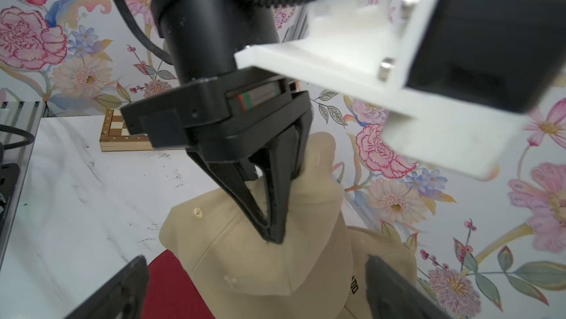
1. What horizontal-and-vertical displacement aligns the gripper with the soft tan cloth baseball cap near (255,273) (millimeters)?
left: 1 and down: 54
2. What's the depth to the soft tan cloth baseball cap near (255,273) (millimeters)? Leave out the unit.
151
